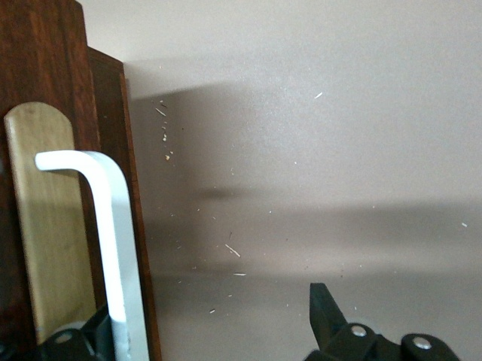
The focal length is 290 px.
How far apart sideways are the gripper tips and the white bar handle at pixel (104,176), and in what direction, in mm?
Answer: 43 mm to the left
